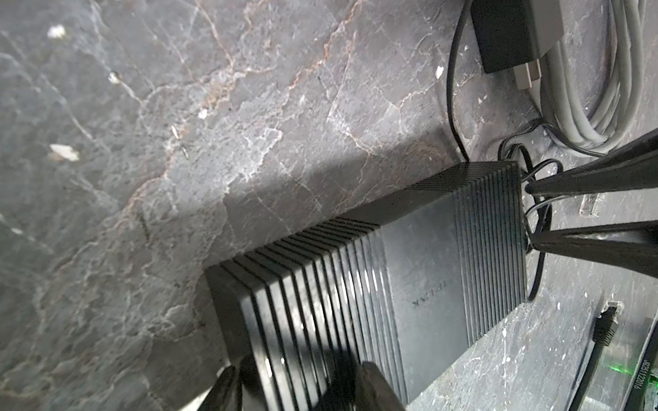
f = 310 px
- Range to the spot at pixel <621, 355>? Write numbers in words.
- thirty-eight centimetres
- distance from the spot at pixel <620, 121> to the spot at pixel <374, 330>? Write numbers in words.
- twenty-nine centimetres
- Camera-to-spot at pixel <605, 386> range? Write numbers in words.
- thirty-five centimetres
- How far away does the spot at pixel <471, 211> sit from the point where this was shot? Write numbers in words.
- thirteen centimetres
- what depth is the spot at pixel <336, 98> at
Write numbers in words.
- twelve centimetres
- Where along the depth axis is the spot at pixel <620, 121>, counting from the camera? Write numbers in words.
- twenty-seven centimetres
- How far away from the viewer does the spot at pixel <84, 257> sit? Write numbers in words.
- seven centimetres
